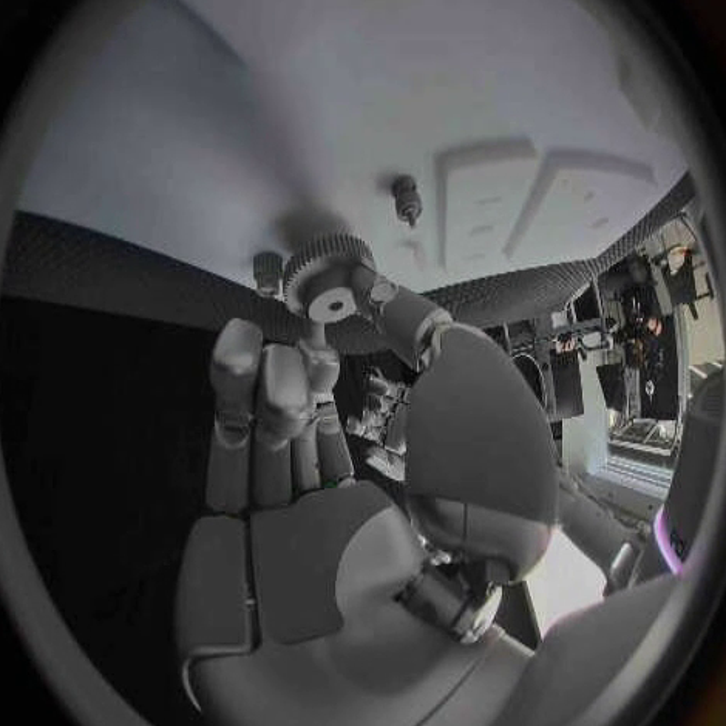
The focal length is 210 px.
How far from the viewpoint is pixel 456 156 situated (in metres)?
0.074

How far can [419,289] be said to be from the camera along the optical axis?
238mm

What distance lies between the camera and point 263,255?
12.5 centimetres

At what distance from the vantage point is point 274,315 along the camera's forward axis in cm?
25.1

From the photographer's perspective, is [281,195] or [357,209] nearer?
[281,195]

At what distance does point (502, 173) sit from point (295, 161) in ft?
0.328

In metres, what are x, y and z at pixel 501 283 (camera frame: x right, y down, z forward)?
(0.193, -0.088, 0.246)

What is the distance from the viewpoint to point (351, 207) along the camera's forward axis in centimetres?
10.6

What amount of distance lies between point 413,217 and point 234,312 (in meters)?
0.212

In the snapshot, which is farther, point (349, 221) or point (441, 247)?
point (441, 247)

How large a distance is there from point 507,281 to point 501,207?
18.3 cm

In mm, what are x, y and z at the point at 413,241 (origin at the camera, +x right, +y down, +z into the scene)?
(39, -74, 146)

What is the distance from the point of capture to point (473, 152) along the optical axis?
0.071m

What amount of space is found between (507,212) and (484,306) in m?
0.284

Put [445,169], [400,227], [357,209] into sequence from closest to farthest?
[445,169], [357,209], [400,227]

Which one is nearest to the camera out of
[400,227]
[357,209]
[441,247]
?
[357,209]

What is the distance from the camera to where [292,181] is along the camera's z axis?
0.267ft

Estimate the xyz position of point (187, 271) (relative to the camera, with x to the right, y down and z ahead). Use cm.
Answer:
(-13.2, -5.6, 11.7)

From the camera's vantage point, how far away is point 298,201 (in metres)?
0.094

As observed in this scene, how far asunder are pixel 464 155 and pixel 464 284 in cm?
18.9

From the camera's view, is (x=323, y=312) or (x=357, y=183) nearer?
(x=357, y=183)

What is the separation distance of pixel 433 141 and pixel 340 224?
67 mm

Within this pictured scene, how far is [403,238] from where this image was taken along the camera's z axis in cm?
14.1
